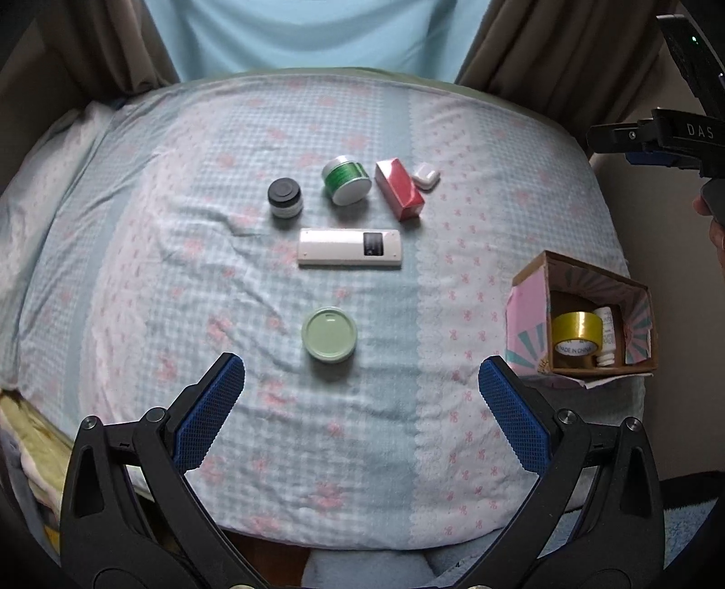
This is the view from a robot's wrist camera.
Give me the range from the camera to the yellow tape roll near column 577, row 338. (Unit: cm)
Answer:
Somewhere near 31 centimetres.
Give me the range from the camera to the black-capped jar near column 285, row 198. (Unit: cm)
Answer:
Somewhere near 40 centimetres.
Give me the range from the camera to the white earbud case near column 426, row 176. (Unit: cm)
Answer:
Somewhere near 47 centimetres.
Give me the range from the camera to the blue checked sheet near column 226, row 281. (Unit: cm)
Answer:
Somewhere near 39 centimetres.
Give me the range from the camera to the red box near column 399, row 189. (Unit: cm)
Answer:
Somewhere near 43 centimetres.
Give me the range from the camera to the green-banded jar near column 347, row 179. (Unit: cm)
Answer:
Somewhere near 41 centimetres.
